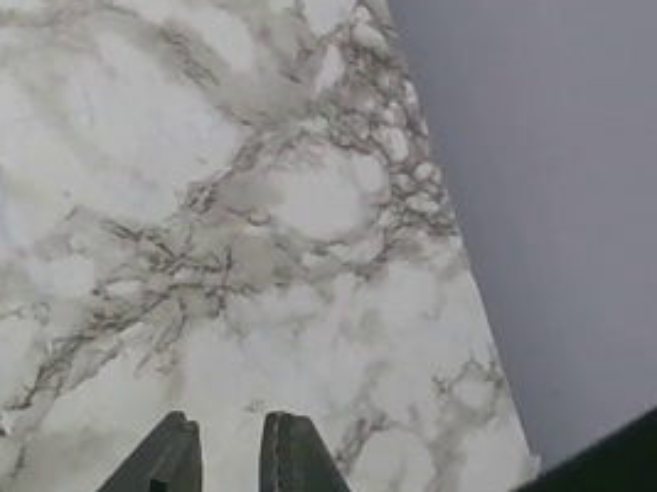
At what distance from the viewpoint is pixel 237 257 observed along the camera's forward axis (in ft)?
1.510

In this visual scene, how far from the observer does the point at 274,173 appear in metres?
0.497

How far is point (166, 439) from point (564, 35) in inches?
21.25

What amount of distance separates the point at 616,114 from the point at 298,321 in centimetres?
26.1

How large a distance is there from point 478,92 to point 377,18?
0.290ft

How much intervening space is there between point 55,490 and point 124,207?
123 millimetres

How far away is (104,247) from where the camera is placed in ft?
1.290

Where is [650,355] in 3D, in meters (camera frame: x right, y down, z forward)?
(0.214, 0.073, 0.648)

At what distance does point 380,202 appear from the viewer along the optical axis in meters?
0.574

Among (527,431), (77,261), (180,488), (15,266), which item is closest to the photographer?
(180,488)

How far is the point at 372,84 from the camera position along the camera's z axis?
59.5 centimetres

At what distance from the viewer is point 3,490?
0.330 m

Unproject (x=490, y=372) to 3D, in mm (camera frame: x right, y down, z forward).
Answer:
(108, 86, 650)

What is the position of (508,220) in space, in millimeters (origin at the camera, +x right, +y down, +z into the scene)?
(122, -17, 669)

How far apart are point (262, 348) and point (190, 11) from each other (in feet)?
0.540

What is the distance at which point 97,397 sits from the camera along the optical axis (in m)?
0.374

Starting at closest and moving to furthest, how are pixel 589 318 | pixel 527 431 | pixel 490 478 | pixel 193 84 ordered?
pixel 193 84 < pixel 490 478 < pixel 589 318 < pixel 527 431

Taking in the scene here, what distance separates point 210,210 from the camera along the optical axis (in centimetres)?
45.0

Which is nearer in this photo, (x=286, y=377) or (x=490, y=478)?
(x=286, y=377)

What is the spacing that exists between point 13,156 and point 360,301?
0.229m

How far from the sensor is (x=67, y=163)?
1.267 feet

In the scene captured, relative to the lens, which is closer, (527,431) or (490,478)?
(490,478)

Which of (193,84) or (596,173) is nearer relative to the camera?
(193,84)
